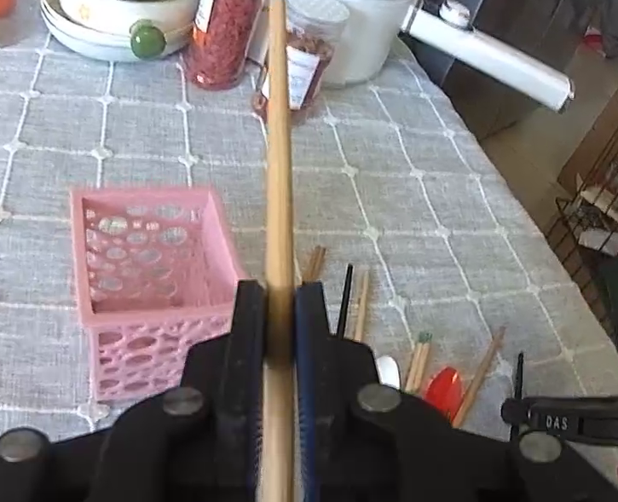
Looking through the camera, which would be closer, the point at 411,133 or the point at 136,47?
the point at 136,47

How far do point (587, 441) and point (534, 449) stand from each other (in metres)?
0.201

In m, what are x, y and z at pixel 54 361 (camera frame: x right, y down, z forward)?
(-0.145, 0.069, 0.275)

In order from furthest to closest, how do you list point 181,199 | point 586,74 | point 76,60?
point 586,74 > point 76,60 > point 181,199

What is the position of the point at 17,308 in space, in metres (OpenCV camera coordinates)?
(-0.176, 0.041, 0.285)

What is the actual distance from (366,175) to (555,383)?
24.7 centimetres

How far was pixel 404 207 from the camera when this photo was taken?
46.0 centimetres

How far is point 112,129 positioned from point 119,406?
238mm

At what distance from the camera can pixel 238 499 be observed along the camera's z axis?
68 millimetres

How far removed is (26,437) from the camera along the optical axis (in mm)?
65

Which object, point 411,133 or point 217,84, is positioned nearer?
point 217,84

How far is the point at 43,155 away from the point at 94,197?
0.167 metres

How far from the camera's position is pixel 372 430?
7.5 centimetres

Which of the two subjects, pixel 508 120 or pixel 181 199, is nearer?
pixel 181 199

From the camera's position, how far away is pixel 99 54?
1.447ft

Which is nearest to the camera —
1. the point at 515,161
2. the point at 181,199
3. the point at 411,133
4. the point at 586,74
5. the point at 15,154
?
the point at 181,199

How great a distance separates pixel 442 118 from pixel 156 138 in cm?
32.8

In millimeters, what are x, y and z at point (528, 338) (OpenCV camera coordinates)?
(180, 77, 401)

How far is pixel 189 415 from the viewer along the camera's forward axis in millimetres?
75

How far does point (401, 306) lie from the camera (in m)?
0.388

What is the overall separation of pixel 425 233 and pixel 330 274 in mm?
109

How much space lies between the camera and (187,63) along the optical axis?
0.475 m

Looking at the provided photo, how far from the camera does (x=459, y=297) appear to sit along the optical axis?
410 millimetres
